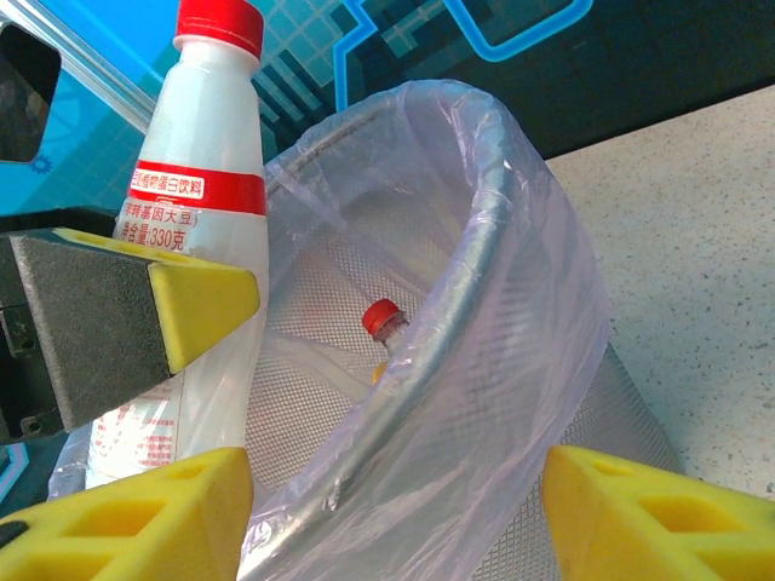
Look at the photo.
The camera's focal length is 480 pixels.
1. Tell me how much farther the gripper must advance to line up with the red-capped bottle at <385, 324>. Give it in centimetres. Just the number.
23.9
